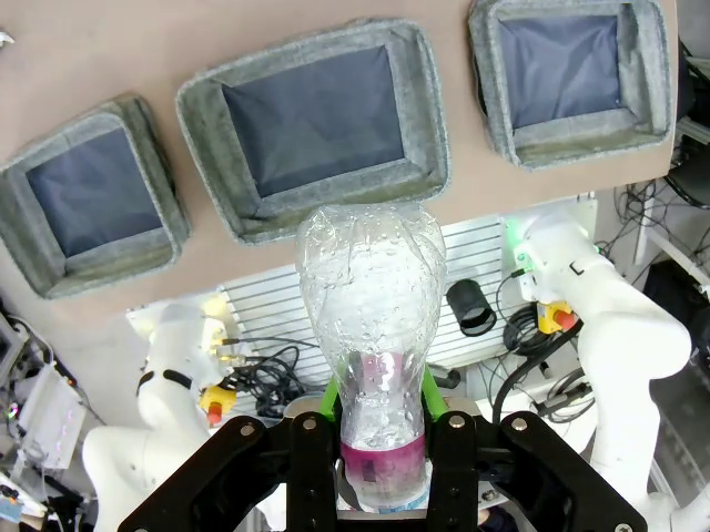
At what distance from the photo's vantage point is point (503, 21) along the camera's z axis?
0.425m

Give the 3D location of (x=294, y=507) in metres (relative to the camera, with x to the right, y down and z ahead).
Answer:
(-0.014, 0.052, 0.077)

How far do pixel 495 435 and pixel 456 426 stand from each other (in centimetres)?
1.2

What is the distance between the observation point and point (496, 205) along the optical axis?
59.3 centimetres

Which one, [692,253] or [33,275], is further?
[692,253]

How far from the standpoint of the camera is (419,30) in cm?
37.0

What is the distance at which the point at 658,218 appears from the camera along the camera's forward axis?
1.782m

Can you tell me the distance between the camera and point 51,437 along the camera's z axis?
5.541ft

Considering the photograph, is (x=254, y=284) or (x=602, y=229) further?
(x=602, y=229)

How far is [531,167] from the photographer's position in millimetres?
471

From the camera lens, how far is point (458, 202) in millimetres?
583

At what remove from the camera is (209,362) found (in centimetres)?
76.6

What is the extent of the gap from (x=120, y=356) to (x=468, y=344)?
1853mm

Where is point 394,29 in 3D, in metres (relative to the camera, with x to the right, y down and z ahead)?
(0.039, -0.280, 0.406)

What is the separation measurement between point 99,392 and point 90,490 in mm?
1084

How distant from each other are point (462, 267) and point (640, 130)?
1.515 feet

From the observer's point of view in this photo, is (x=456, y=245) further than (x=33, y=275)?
Yes

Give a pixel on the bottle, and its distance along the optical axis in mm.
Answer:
[373, 299], 105 mm
